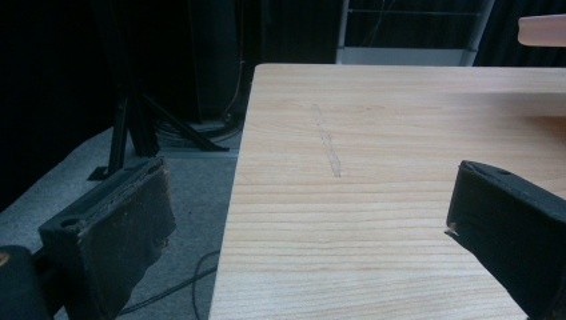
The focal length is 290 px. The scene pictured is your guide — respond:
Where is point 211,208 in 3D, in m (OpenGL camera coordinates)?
(-0.249, -0.169, -1.010)

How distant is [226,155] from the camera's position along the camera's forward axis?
4.235 ft

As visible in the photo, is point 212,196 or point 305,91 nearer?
point 305,91

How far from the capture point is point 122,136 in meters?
1.04

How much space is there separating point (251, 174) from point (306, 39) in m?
1.16

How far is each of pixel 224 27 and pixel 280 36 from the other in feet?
0.81

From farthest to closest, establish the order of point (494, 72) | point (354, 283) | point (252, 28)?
point (252, 28), point (494, 72), point (354, 283)

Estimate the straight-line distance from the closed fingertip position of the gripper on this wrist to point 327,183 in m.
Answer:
0.10

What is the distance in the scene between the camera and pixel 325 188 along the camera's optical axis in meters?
0.21

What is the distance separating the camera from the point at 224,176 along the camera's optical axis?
1162 millimetres

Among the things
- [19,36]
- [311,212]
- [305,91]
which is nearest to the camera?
[311,212]

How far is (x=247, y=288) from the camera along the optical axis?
142mm

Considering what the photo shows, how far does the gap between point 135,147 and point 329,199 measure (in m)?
1.14

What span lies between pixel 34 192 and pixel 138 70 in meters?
0.56

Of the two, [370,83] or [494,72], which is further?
[494,72]

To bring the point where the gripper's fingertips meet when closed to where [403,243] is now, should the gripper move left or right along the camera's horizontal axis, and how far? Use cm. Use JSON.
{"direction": "right", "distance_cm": 6.0}

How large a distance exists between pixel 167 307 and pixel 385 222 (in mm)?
722

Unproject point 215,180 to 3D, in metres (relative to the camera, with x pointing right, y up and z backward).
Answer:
(-0.265, -0.080, -1.139)

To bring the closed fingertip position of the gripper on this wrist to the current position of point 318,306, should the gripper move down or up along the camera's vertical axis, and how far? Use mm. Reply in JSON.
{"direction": "down", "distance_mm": 61}

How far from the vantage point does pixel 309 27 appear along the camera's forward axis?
1218 mm

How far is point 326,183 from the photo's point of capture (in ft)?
0.70

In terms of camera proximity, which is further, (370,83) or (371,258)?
(370,83)

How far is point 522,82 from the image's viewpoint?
424 mm

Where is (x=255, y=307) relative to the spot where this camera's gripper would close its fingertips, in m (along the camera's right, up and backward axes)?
(-0.022, -0.061, -0.020)

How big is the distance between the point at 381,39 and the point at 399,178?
4.000ft

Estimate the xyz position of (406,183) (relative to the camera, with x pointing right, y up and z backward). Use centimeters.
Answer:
(9.2, -1.7, -21.5)

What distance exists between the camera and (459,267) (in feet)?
0.51
